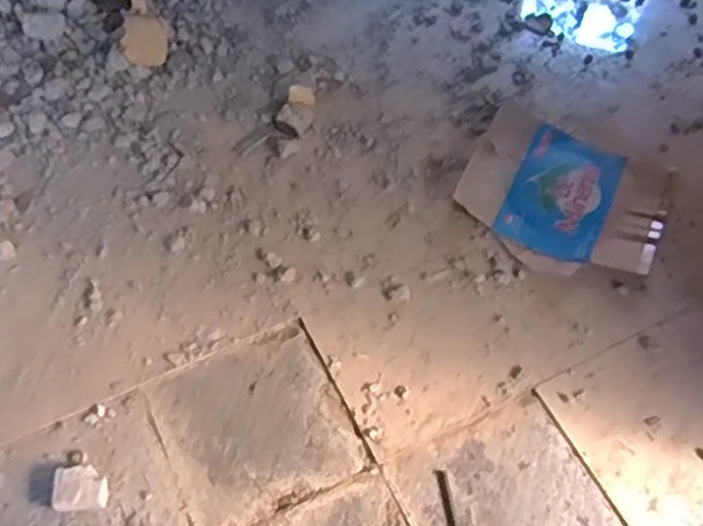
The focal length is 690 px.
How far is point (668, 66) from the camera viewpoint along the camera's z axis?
2023mm

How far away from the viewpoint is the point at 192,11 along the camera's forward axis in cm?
209.5

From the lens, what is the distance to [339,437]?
1.473 m

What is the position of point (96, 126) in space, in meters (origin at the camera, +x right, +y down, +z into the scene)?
(-0.691, -0.369, 1.865)

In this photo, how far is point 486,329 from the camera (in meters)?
1.596

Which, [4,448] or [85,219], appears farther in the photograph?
[85,219]

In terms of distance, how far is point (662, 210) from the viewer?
1.763 m

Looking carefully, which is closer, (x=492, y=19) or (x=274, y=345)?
(x=274, y=345)

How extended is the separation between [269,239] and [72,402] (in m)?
0.581

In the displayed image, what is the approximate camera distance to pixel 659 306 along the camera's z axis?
1611 mm

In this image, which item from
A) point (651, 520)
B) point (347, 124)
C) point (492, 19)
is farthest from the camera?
point (492, 19)

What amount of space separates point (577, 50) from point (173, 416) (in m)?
1.542

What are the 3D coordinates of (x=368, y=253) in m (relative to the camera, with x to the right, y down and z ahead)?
(0.042, -0.022, 1.691)

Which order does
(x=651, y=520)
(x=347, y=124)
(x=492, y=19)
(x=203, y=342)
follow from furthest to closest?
1. (x=492, y=19)
2. (x=347, y=124)
3. (x=203, y=342)
4. (x=651, y=520)

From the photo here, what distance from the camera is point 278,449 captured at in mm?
1462

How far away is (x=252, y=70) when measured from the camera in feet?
6.555

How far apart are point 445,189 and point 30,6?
1.323 m

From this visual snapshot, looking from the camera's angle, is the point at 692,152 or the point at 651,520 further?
the point at 692,152

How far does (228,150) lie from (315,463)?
0.869 metres

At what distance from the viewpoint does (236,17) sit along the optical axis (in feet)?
6.920

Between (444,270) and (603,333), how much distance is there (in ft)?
1.281

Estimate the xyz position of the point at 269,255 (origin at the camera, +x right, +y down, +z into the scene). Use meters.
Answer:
(-0.201, -0.017, 1.682)

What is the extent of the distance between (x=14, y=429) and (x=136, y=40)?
1.128 meters
